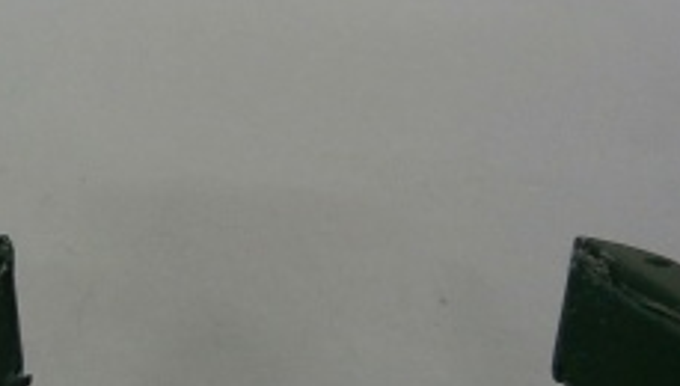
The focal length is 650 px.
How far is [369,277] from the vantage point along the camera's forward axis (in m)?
0.149

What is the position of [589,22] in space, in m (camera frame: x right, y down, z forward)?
(0.077, -0.054, 0.224)

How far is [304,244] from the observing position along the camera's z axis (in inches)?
6.02

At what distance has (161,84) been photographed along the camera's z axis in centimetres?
18.8

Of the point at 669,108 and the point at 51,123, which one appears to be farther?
the point at 669,108

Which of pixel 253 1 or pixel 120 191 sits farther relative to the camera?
pixel 253 1

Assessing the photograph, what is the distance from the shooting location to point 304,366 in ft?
0.432

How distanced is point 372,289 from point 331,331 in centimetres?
1.5

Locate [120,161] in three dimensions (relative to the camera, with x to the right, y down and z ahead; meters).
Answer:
(-0.058, -0.008, 0.166)

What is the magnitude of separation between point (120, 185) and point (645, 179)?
0.133 metres

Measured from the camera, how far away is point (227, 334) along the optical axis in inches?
5.30

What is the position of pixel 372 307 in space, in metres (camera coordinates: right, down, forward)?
(0.007, 0.025, 0.143)

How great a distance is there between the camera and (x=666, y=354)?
7.9cm

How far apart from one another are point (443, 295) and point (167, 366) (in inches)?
2.45

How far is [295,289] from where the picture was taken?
14.4 centimetres

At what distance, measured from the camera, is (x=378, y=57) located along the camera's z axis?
0.671 feet

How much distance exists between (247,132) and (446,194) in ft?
0.181

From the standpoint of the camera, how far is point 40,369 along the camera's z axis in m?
0.124

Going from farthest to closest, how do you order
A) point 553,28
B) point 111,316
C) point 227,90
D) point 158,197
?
1. point 553,28
2. point 227,90
3. point 158,197
4. point 111,316

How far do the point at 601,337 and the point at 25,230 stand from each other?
0.125 meters

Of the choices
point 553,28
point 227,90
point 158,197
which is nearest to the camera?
point 158,197

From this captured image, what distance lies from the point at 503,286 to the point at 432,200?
0.028 meters

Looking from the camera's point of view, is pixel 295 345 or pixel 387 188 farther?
pixel 387 188
